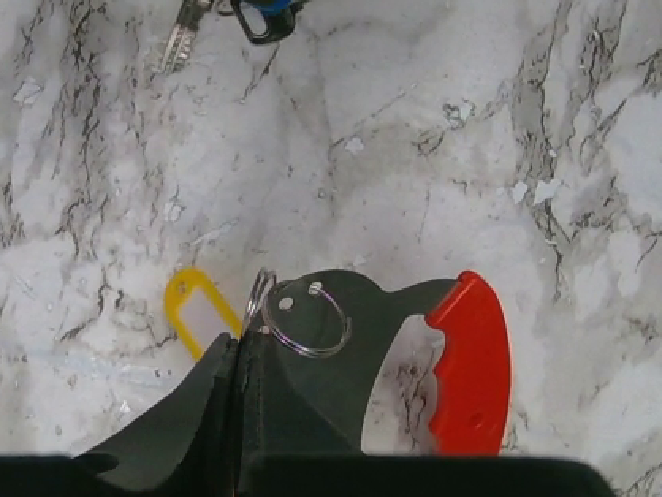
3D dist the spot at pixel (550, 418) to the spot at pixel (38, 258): 20.7 cm.
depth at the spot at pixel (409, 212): 24.4 cm.
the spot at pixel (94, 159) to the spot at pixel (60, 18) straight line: 5.3 cm.
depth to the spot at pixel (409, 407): 24.2 cm.
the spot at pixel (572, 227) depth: 25.5 cm.
